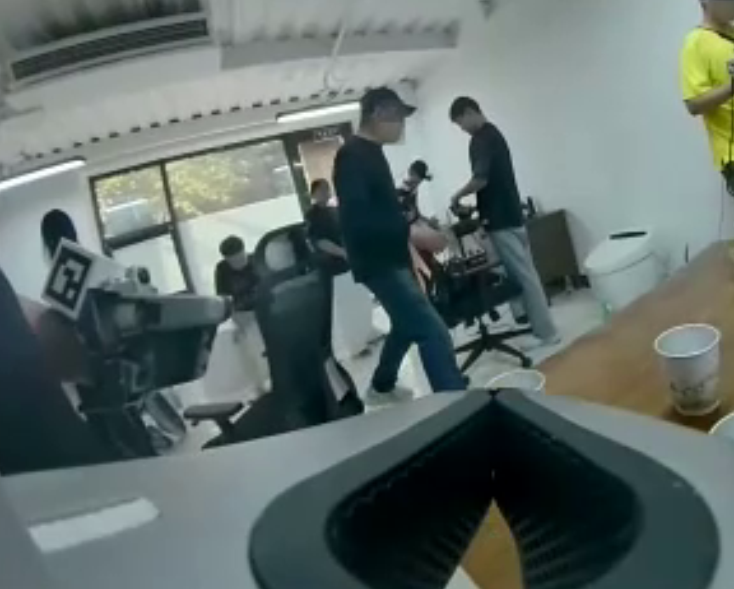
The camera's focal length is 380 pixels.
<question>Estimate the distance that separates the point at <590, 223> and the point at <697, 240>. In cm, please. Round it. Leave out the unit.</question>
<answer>94</answer>
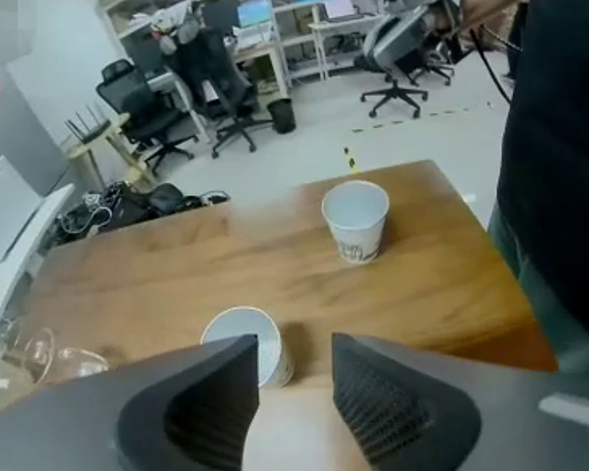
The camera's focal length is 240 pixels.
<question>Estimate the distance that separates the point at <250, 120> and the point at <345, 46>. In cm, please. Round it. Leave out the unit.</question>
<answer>210</answer>
